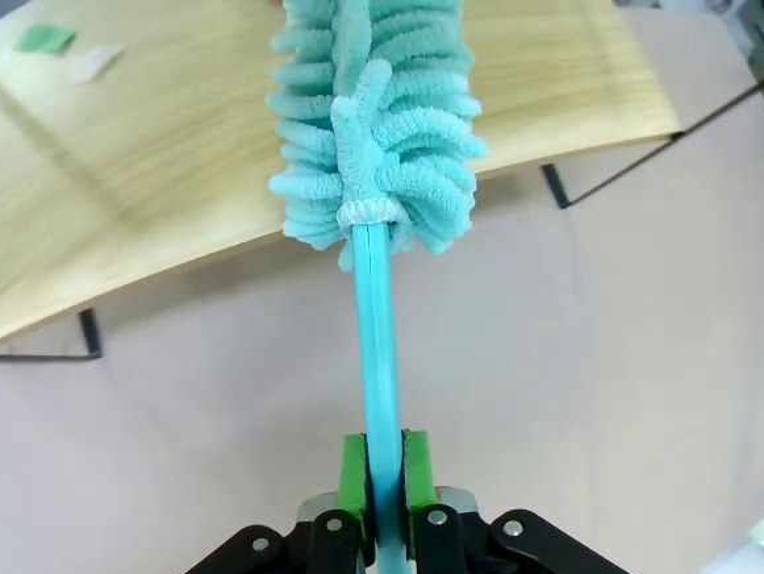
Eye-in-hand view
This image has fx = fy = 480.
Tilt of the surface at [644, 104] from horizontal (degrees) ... 0°
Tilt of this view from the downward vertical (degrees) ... 11°
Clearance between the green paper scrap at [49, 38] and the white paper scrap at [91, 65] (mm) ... 15 mm
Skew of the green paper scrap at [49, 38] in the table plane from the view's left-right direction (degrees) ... 18°
